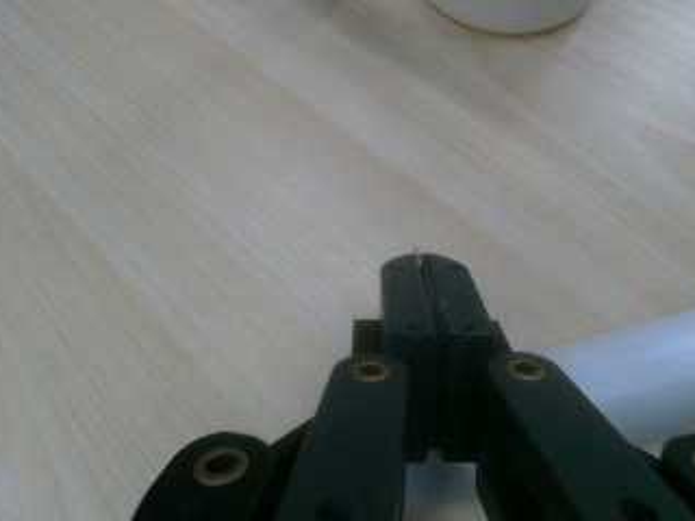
Input: I need to know if the surface at 183,226 is closer than 10 centimeters to the camera.
Output: no
Input: Answer this for the image: the surface at 476,430 closer to the camera than the surface at 87,322?
Output: yes
Input: Depth of the surface at 316,157 from the viewer? [centimeters]
Output: 15.5 centimeters or so.
Input: Can you tell how far the surface at 22,417 is from the camera? [centimeters]
Output: Close to 12.8 centimeters.
Input: camera to the surface at 103,263 distance pls
[centimeters]
Output: 14.5 centimeters.
Input: Find out if the surface at 528,131 is farther than 7.6 centimeters from the camera
Output: yes
Input: How far is the surface at 476,430 to the surface at 87,322? [centimeters]
Output: ~11.3 centimeters
